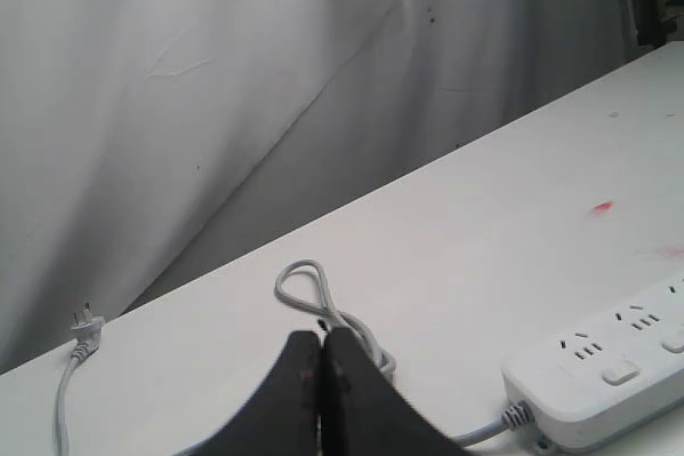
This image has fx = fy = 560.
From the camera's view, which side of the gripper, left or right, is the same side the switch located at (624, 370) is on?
Right

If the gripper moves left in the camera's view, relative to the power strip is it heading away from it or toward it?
Away from it

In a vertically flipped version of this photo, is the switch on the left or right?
Right

